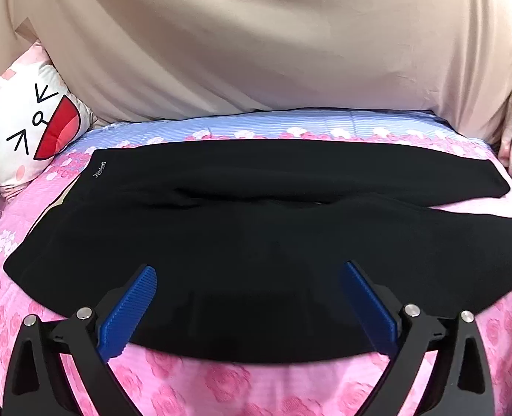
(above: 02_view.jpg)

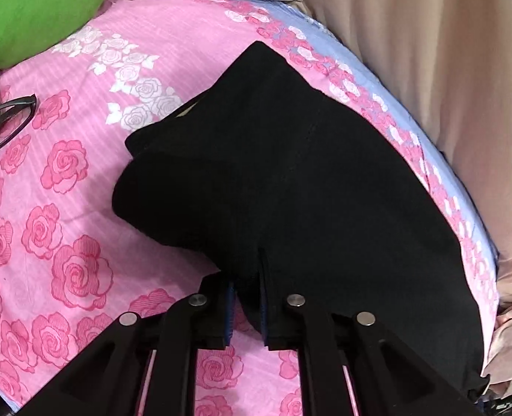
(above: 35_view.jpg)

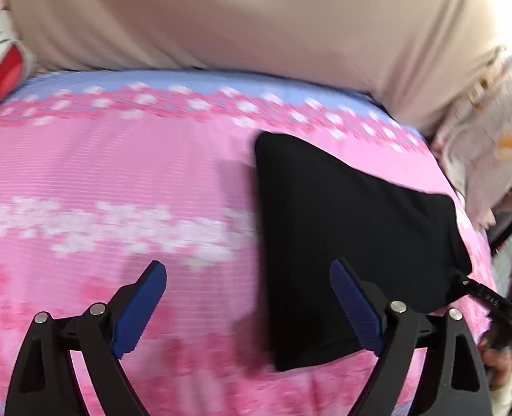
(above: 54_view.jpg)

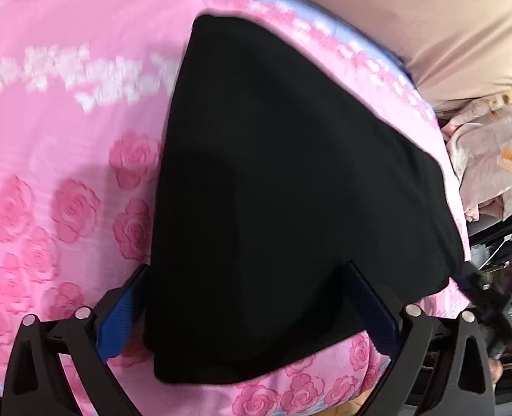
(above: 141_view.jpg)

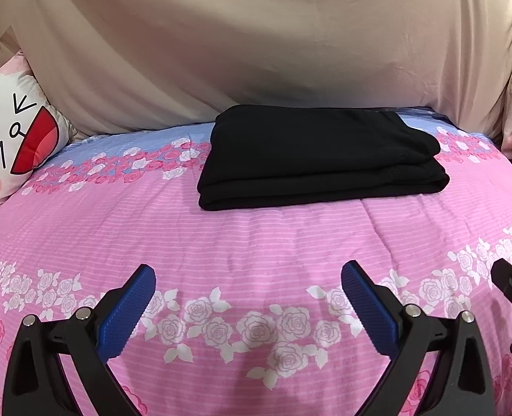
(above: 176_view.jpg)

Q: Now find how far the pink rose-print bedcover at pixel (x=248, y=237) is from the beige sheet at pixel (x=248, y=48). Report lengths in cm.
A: Approximately 28.8 centimetres.
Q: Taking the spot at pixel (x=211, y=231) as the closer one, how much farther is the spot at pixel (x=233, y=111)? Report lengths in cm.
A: Approximately 13.1 centimetres.
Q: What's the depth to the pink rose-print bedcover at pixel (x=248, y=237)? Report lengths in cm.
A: Approximately 20.9 centimetres.
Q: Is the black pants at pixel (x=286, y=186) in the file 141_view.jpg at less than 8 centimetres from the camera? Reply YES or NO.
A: NO.
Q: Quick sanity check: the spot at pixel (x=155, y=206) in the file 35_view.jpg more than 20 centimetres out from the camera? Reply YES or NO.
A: NO.
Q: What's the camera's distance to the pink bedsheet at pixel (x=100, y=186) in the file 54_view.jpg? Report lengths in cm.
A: Approximately 22.9 centimetres.
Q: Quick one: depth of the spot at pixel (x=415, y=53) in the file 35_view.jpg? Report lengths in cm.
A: Approximately 26.9 centimetres.
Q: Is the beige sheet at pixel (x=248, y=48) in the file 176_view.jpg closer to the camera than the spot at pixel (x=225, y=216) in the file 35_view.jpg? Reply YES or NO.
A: NO.
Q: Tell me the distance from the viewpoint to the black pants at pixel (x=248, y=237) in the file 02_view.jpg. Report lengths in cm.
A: Approximately 23.2 centimetres.
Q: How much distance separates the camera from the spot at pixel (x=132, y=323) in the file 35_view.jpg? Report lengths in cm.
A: Approximately 6.2 centimetres.
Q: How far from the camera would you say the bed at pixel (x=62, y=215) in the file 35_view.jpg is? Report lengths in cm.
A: Approximately 9.5 centimetres.
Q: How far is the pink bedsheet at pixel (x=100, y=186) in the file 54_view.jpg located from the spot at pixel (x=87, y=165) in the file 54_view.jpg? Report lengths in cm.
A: Approximately 4.7 centimetres.
